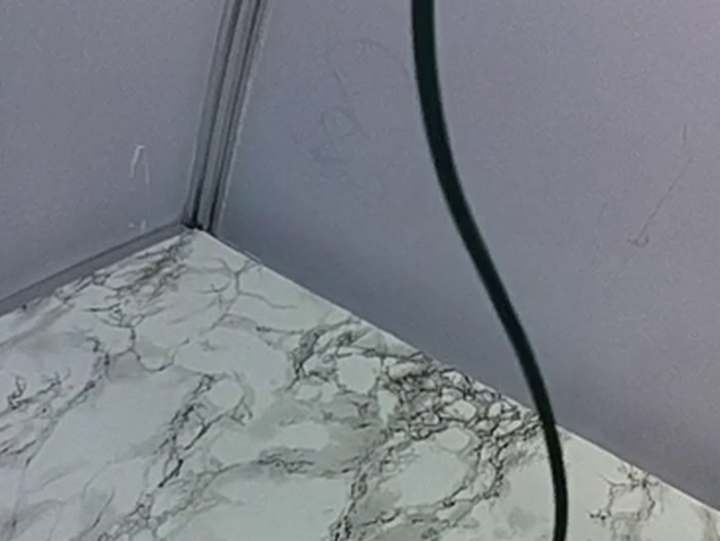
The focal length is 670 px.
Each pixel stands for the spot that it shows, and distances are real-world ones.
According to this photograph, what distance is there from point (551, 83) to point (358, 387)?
31.2cm

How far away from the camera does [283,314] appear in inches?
24.65

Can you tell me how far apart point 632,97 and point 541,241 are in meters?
0.157

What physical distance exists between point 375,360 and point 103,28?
1.260 ft

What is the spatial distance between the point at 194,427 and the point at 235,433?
0.031 metres

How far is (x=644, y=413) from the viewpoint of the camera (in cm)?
59.3

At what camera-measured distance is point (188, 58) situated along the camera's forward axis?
0.644m

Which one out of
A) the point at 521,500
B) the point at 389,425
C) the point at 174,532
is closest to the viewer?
the point at 174,532

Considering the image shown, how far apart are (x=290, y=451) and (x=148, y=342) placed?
0.160 m

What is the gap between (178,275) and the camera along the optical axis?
63.8cm

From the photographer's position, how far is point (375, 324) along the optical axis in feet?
2.276

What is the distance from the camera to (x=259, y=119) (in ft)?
2.329

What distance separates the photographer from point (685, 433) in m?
0.579

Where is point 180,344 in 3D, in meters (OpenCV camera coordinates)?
(-0.152, 0.060, 0.549)

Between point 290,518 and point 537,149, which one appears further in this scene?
point 537,149

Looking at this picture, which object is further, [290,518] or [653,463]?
[653,463]

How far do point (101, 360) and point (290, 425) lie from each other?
163 mm

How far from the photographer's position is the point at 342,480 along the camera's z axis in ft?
1.515

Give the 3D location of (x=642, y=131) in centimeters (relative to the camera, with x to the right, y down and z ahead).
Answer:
(23.7, -12.3, 52.6)

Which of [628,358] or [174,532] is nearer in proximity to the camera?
[174,532]

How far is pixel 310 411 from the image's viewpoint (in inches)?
20.40

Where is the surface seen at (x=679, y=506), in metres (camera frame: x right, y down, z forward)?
(0.284, 0.207, 0.520)

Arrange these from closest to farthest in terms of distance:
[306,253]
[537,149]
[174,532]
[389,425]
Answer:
[174,532]
[389,425]
[537,149]
[306,253]
